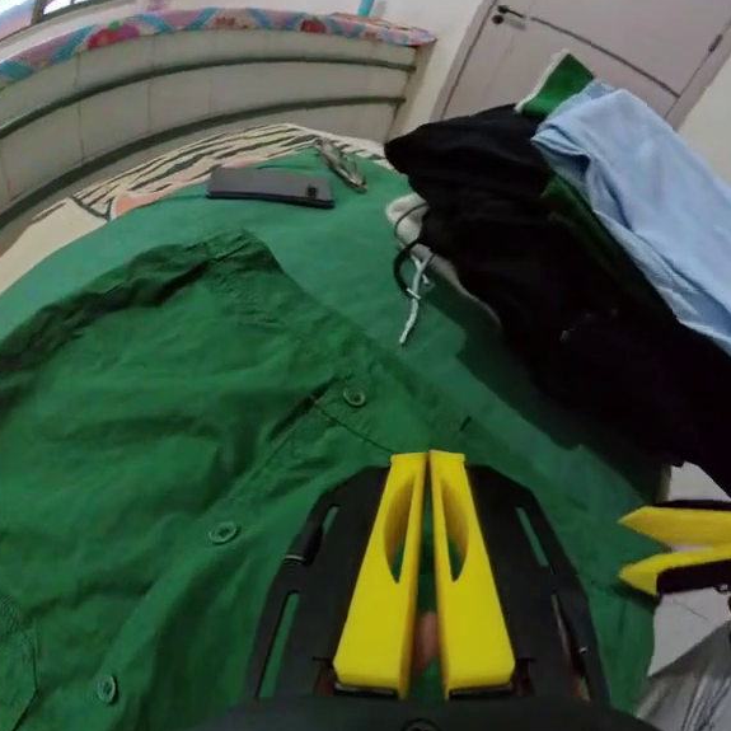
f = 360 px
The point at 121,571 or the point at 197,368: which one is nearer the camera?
the point at 121,571
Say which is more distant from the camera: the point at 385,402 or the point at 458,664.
the point at 385,402
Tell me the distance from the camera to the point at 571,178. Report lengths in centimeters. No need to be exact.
around 28cm
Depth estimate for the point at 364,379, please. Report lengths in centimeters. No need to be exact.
around 33cm
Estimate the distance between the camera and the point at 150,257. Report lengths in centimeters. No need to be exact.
around 36cm
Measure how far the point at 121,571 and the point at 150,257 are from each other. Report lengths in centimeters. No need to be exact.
around 31cm
